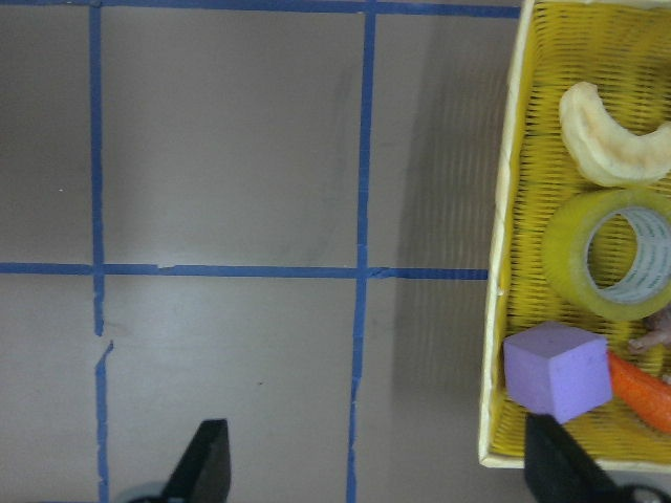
Is the tape at [642, 292] less than 34 inches from where the fingers end? Write 1 for yes and 0 for no. Answer: 1
